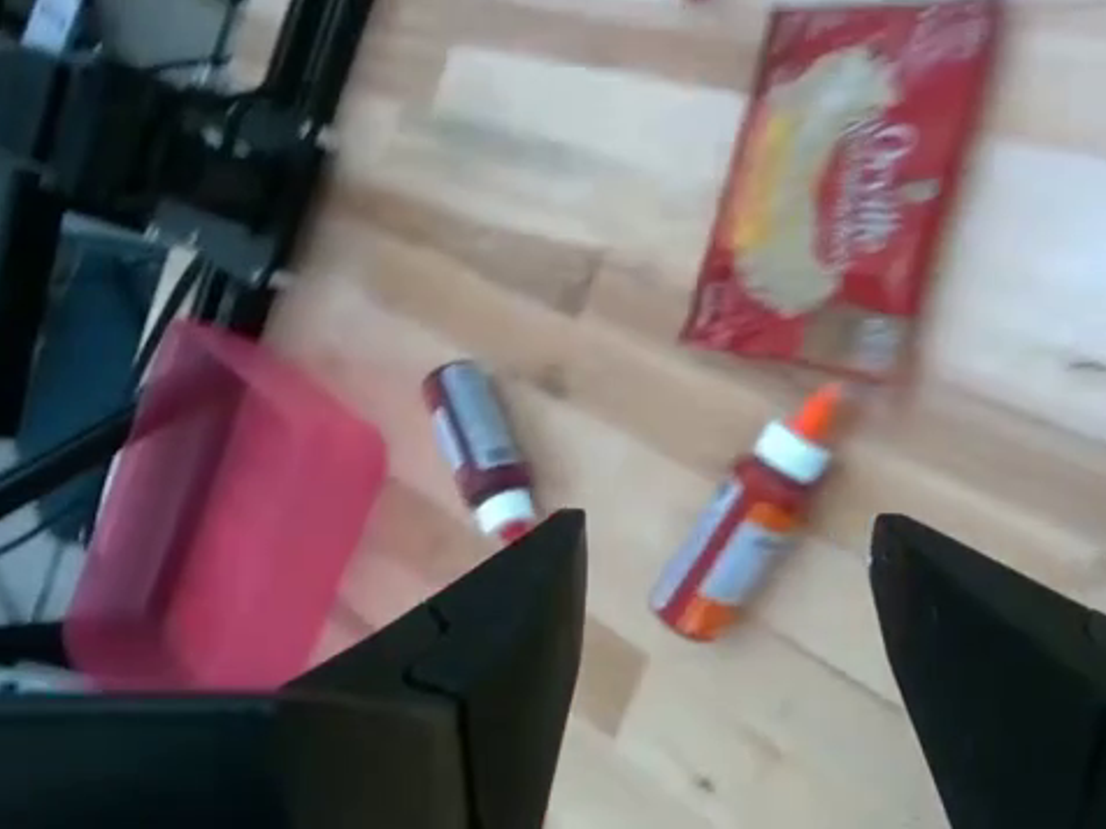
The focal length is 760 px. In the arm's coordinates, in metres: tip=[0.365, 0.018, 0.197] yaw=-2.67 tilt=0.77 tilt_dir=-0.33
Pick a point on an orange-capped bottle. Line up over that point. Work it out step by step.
Orange-capped bottle: at (742, 528)
Going straight down, the gripper lands at: (1002, 539)
Offset right in the image ≈ -0.090 m
Offset up in the image ≈ 0.006 m
Image right, in the arm's axes = (cos(yaw), sin(yaw)) = (cos(-2.67), sin(-2.67)) = (-0.891, -0.454)
Image up, in the arm's axes = (-sin(yaw), cos(yaw)) = (0.454, -0.891)
Move = offset right × image right + offset up × image up = -0.090 × (-0.891, -0.454) + 0.006 × (0.454, -0.891) = (0.083, 0.036) m
Goal = tip + move = (0.365, 0.018) + (0.083, 0.036) = (0.448, 0.054) m
Length of the move = √(0.083² + 0.036²) = 0.090 m
Lined up already (within 0.02 m)? 0.090 ≥ 0.02, so no
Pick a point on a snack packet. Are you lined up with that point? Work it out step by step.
Snack packet: at (858, 179)
Going straight down, the gripper lands at: (1002, 539)
Offset right in the image ≈ -0.042 m
Offset up in the image ≈ 0.147 m
Image right, in the arm's axes = (cos(yaw), sin(yaw)) = (cos(-2.67), sin(-2.67)) = (-0.891, -0.454)
Image up, in the arm's axes = (-sin(yaw), cos(yaw)) = (0.454, -0.891)
Move = offset right × image right + offset up × image up = -0.042 × (-0.891, -0.454) + 0.147 × (0.454, -0.891) = (0.104, -0.112) m
Goal = tip + move = (0.365, 0.018) + (0.104, -0.112) = (0.469, -0.094) m
Length of the move = √(0.104² + (-0.112)²) = 0.153 m
Lined up (within 0.02 m)? 0.153 ≥ 0.02, so no
